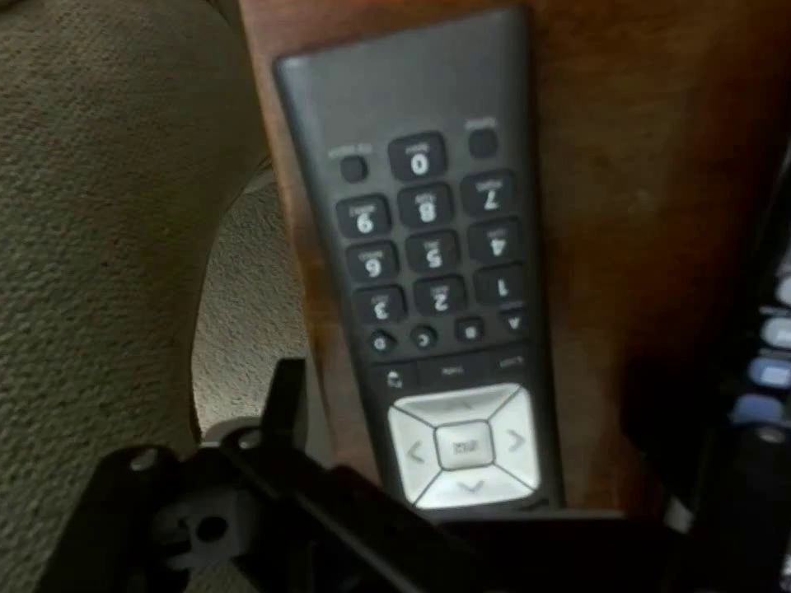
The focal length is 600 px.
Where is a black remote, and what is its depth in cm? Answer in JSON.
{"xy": [407, 101], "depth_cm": 11.7}
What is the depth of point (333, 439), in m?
0.18
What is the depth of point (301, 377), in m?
0.14
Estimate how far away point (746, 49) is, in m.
0.13
